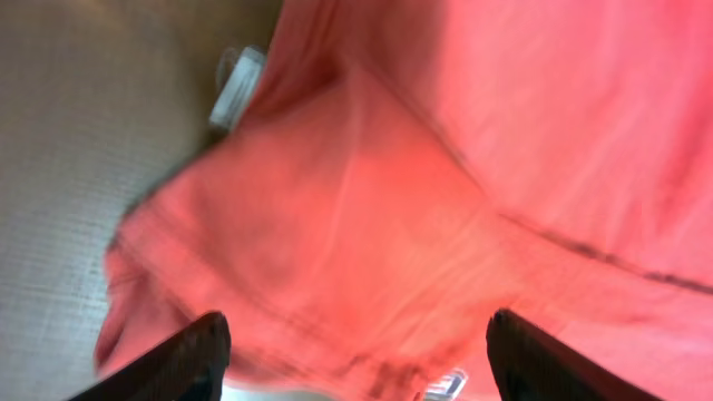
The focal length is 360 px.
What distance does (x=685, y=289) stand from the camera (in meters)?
0.317

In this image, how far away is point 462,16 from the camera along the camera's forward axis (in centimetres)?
19.6

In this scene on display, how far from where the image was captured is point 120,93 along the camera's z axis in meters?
0.149

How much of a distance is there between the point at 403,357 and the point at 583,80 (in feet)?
0.693

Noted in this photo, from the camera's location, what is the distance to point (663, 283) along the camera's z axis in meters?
0.304

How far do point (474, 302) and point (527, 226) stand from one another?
0.061m

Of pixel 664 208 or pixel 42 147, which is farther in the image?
pixel 664 208

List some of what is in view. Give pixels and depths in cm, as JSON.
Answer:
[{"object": "white neck tag", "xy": [237, 86], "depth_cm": 16.4}]

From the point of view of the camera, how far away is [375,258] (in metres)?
0.204

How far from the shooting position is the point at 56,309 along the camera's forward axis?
6.07 inches

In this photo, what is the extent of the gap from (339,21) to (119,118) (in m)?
0.107

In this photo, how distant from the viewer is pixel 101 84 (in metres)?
0.146

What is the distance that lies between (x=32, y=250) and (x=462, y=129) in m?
0.213

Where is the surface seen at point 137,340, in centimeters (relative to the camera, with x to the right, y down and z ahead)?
(-10.4, 6.5, 16.7)

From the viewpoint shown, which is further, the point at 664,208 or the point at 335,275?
the point at 664,208

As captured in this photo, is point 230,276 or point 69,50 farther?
point 230,276

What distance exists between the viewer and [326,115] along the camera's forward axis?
7.09 inches

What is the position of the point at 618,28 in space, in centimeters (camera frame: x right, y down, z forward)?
(17.2, -11.4, 23.7)
